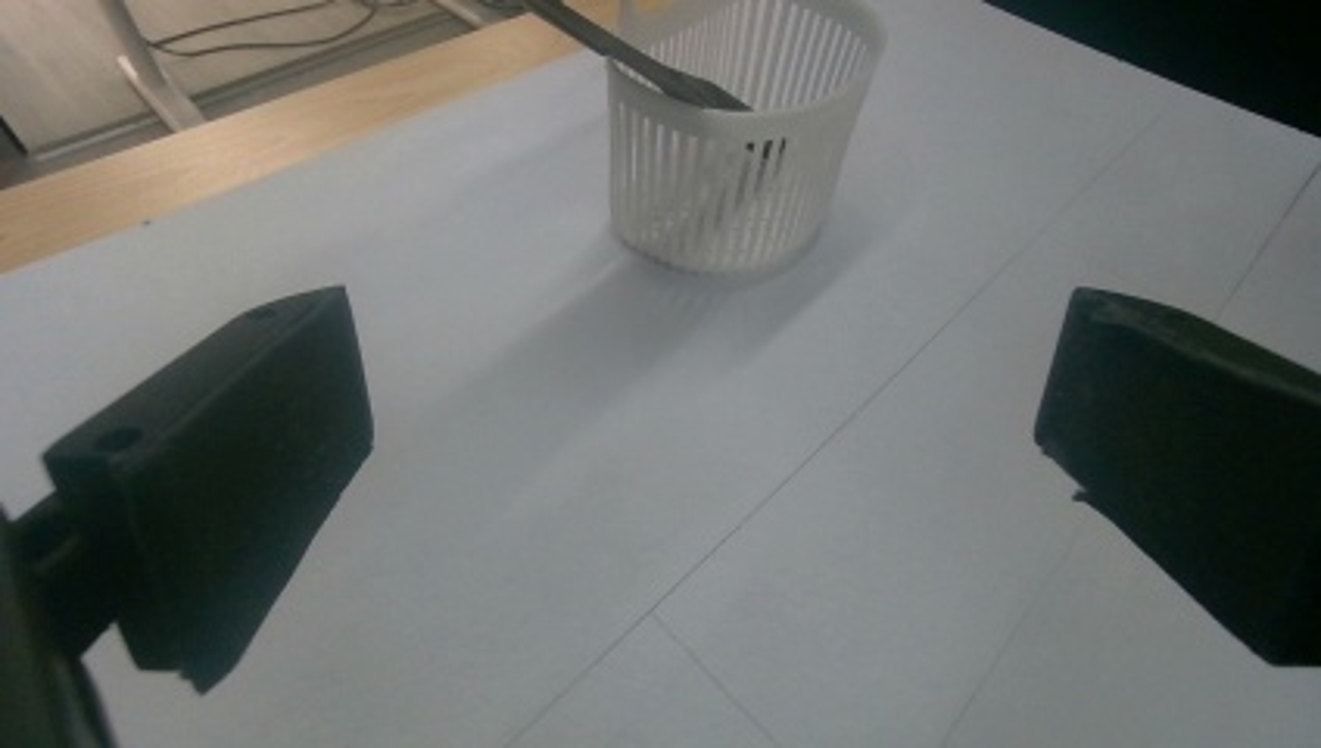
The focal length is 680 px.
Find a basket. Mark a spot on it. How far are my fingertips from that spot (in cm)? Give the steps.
Where the fingertips would meet: pixel (690, 345), depth ≈ 10.8 cm
Basket: pixel (721, 176), depth ≈ 27.4 cm
Ahead = object depth − fingertip depth = 27.4 − 10.8 = 16.6 cm
Right of the fingertips ≈ 2.0 cm
Down from the fingertips ≈ -7.6 cm
Total distance = √(ahead² + right² + down²) = √(16.6² + 2.0² + (-7.6)²) = 18.4 cm
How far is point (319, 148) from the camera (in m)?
0.401
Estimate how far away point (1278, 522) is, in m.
0.062
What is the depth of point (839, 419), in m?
0.282
